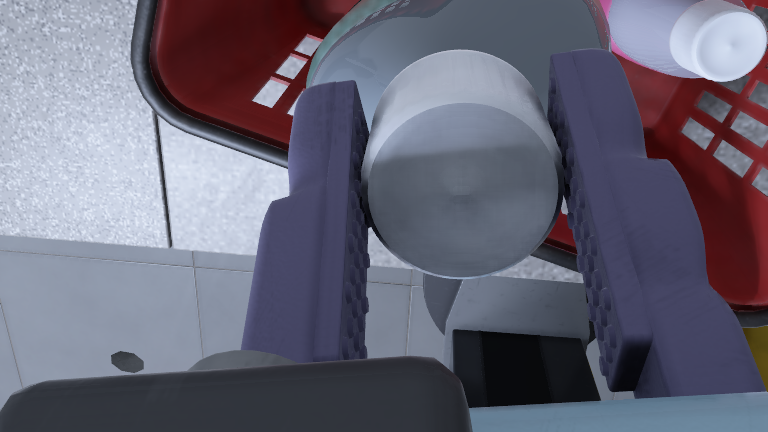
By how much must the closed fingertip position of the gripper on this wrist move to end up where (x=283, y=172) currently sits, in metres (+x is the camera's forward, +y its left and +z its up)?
(0.509, 0.099, 0.024)

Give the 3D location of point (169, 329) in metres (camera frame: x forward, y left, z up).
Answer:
(1.819, 0.630, -0.333)

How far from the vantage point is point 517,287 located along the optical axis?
1350mm

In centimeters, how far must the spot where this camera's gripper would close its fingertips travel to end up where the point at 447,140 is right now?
2.8

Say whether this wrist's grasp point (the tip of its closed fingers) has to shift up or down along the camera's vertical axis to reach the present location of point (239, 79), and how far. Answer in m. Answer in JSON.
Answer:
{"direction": "up", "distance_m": 0.072}

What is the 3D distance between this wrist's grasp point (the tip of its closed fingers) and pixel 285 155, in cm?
25.2

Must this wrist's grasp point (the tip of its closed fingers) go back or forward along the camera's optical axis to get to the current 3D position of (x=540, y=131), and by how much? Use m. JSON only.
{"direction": "back", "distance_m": 0.025}

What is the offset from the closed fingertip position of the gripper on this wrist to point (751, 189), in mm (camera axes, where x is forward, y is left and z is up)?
(315, -260, -1)

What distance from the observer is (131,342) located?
1853mm

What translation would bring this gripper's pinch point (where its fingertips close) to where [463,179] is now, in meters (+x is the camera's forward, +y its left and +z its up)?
(-0.021, -0.016, -0.014)

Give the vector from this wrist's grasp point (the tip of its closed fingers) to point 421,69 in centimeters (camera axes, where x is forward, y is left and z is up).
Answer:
(-0.6, -1.0, 0.6)

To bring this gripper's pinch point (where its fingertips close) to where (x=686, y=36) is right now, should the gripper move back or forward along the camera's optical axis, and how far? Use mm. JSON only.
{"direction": "forward", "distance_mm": 169}

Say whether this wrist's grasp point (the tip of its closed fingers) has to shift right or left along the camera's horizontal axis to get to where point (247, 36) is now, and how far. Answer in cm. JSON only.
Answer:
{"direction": "left", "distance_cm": 9.7}

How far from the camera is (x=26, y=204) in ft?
2.197

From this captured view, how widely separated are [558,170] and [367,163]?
0.029 m

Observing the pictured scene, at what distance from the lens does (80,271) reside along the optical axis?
1.760 metres

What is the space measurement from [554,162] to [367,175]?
29mm

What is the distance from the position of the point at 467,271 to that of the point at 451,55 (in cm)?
4.0

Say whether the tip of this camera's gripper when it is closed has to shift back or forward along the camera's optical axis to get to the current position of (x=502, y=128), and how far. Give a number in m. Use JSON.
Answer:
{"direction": "back", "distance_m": 0.025}

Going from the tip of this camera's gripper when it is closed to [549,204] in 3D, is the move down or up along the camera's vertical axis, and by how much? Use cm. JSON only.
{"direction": "down", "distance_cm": 1.8}
